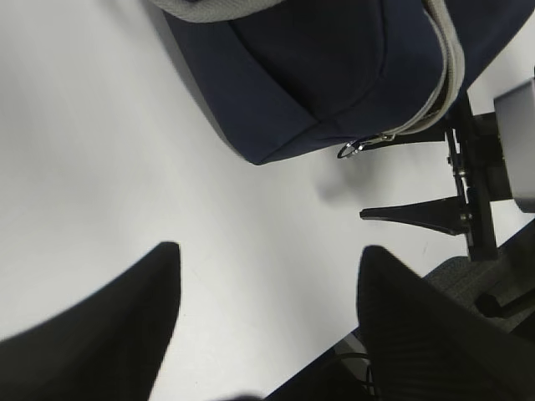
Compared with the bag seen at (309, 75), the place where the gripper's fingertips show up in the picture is lower.
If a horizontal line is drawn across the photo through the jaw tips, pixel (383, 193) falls above it.
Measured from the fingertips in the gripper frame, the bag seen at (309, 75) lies 1.9 cm right, 5.3 cm up and 12.6 cm forward.
